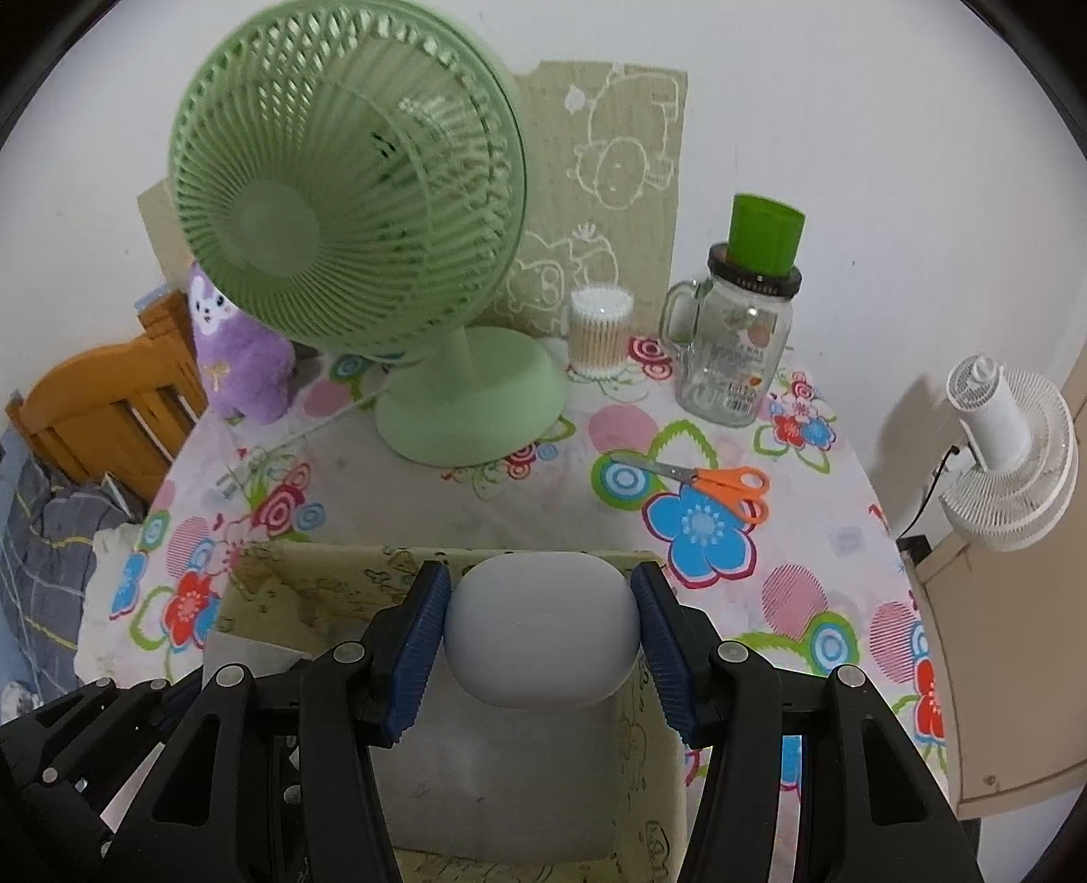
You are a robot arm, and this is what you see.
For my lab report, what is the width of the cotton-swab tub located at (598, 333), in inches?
I'd estimate 2.1in.
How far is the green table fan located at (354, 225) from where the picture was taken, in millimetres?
It's 137mm away.
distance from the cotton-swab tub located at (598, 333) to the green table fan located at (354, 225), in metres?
About 0.239m.
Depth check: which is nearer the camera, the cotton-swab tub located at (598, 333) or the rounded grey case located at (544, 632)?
It's the rounded grey case.
